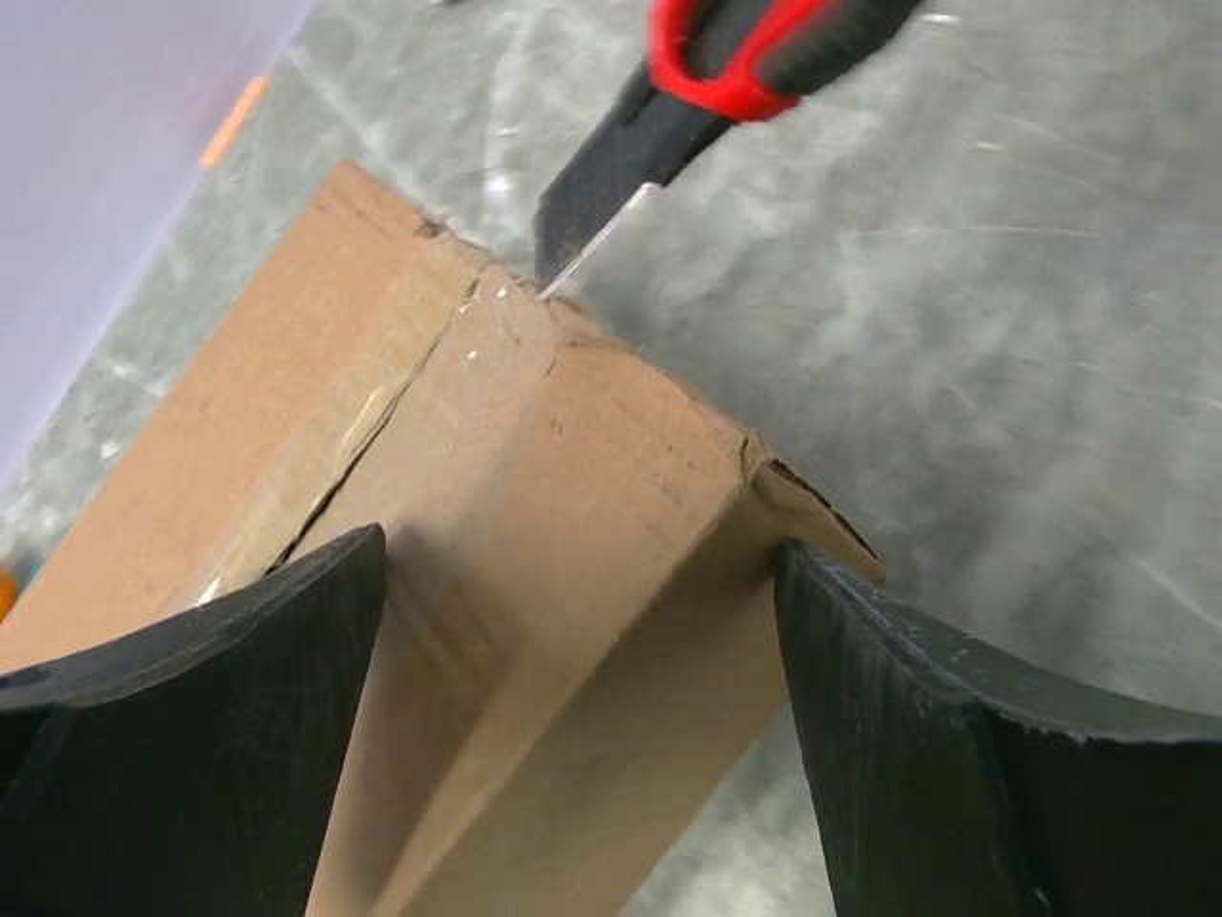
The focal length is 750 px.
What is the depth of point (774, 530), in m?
0.134
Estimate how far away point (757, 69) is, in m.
0.106
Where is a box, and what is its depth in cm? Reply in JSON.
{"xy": [575, 673], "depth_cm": 12.2}
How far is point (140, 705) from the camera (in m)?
0.072
